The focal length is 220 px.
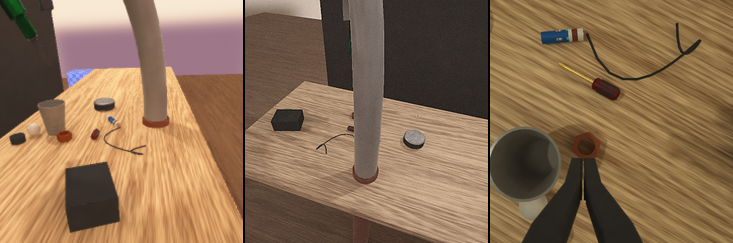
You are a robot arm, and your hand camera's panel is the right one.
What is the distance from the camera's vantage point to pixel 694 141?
0.361 metres

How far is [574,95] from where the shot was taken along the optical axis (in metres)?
0.345

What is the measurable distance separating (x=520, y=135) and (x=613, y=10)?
24.9cm

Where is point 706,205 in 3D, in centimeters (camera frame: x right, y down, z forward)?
(14.2, 12.8, 35.5)

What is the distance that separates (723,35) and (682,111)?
14.3 cm

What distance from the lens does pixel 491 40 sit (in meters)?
0.336

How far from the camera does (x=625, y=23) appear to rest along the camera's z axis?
14.34 inches

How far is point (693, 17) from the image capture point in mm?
378

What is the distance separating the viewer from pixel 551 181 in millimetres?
255

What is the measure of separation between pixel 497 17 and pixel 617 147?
28.3cm

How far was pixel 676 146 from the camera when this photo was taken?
357mm

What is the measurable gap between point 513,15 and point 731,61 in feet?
1.175

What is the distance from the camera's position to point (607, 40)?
14.11 inches

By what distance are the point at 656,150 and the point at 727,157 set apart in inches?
4.36

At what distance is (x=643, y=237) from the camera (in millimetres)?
340

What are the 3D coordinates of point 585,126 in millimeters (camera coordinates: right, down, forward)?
(-40, 7, 343)

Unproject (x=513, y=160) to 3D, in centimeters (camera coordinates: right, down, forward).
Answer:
(-13.3, 5.3, 28.9)
